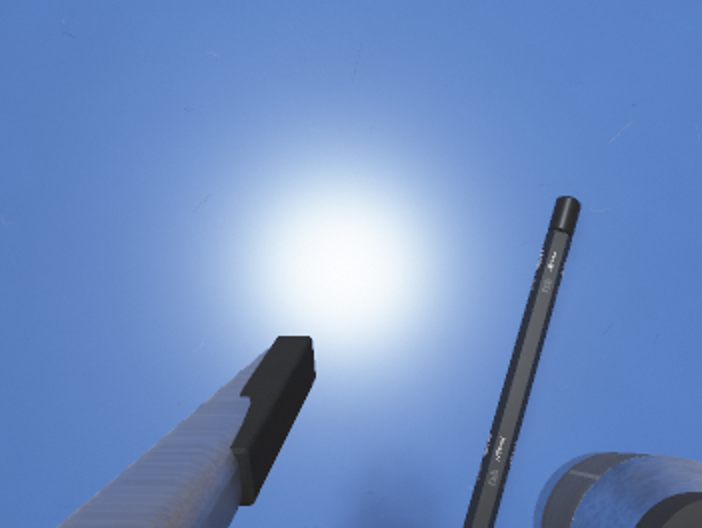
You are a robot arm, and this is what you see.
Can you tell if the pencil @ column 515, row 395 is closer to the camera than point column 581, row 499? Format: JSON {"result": false}
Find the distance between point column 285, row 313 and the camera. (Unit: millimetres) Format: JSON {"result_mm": 222}
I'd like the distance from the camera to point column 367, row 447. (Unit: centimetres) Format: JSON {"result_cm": 21.0}
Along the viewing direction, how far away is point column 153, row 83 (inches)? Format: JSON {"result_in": 9.7}
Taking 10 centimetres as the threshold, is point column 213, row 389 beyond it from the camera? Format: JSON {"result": true}
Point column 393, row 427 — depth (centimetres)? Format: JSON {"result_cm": 21.0}
